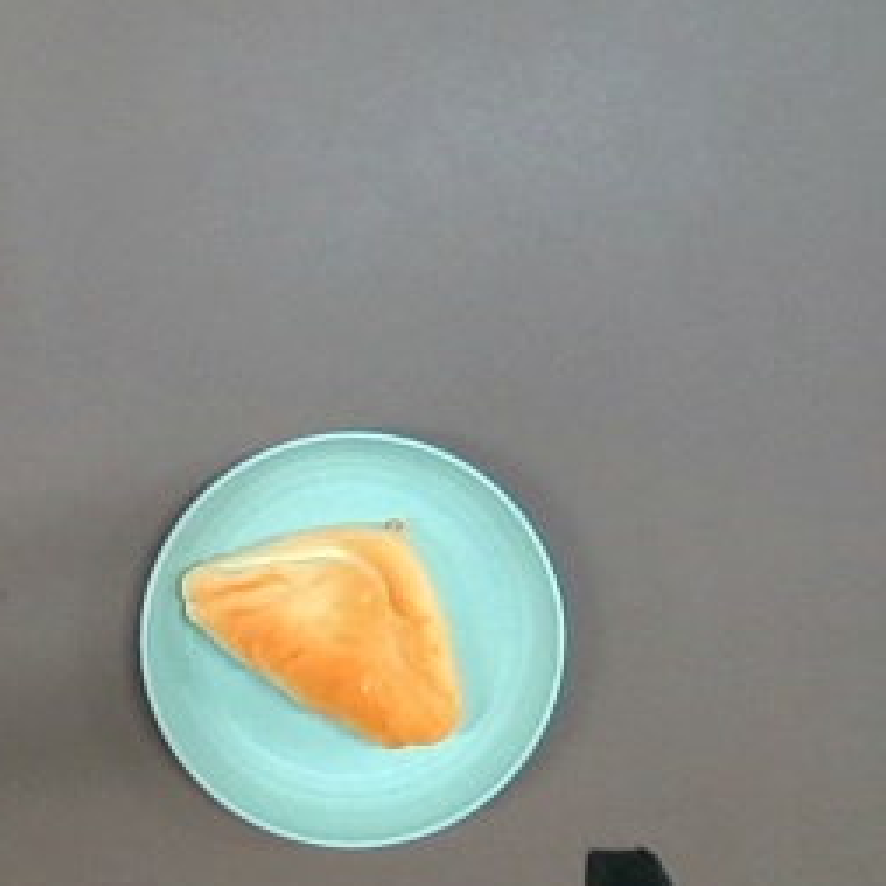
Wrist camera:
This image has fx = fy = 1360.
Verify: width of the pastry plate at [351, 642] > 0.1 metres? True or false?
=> true
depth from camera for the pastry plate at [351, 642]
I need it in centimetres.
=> 61.3 centimetres
